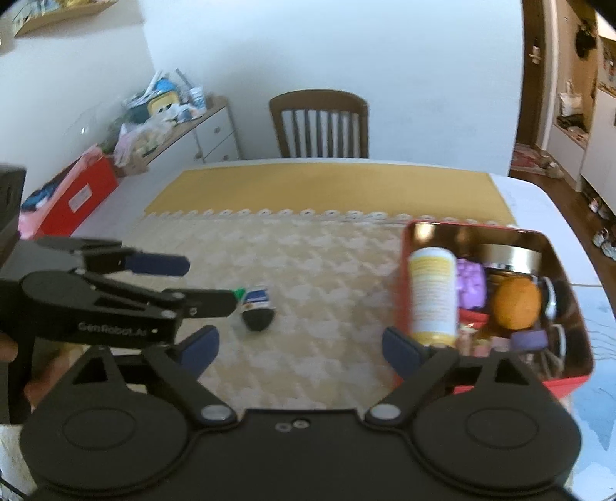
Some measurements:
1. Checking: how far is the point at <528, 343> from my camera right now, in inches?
8 inches.
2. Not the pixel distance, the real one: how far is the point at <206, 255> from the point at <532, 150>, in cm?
317 centimetres.
